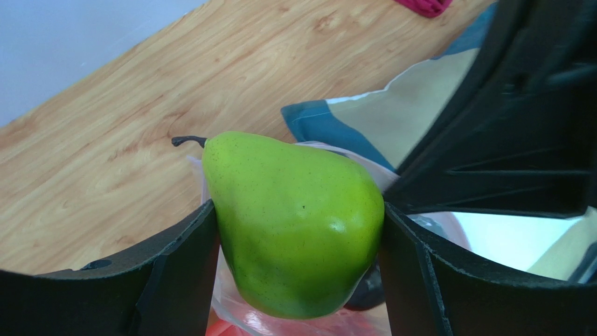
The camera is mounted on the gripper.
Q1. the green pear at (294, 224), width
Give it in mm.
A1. 67

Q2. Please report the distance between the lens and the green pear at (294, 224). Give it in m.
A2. 0.108

